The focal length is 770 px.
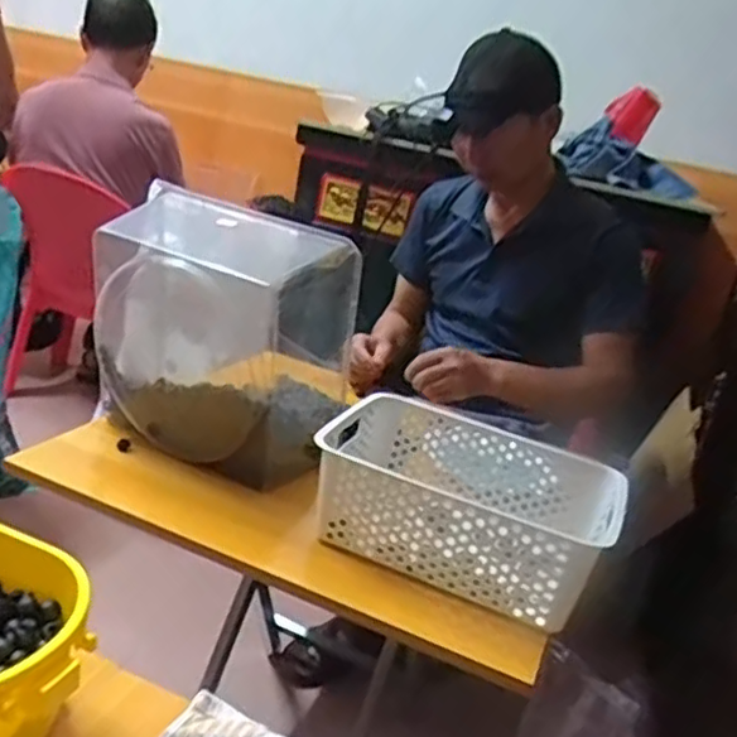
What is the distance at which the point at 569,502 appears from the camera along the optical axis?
2.948 feet

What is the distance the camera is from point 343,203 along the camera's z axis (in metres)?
1.823

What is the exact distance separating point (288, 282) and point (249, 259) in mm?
108

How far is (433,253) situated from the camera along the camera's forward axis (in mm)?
1451

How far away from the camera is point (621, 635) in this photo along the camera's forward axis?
1.386 meters

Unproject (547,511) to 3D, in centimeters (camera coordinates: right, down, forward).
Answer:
(21.3, 17.1, 91.7)

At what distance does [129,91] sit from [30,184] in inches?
14.01

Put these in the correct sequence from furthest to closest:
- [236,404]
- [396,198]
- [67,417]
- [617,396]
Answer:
1. [67,417]
2. [396,198]
3. [617,396]
4. [236,404]

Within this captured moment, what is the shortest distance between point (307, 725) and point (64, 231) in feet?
4.470

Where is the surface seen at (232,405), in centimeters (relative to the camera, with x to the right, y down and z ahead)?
(-14.8, 4.1, 84.0)

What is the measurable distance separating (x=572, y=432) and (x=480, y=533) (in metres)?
0.745

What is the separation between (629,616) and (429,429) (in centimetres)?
66.9

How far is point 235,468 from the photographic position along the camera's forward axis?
89.6 centimetres

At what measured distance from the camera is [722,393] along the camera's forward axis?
145.1 centimetres

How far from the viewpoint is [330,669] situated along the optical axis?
1315 millimetres

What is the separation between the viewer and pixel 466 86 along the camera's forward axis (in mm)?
1229

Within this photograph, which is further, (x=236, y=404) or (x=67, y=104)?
(x=67, y=104)

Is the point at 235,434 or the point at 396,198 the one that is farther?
the point at 396,198

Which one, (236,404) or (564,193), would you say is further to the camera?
(564,193)

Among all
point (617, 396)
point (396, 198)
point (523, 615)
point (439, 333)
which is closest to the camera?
point (523, 615)

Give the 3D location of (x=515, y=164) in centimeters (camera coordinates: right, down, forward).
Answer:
(24.6, -34.1, 128.7)

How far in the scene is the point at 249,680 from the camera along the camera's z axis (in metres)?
1.348

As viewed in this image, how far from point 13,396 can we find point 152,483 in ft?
5.274
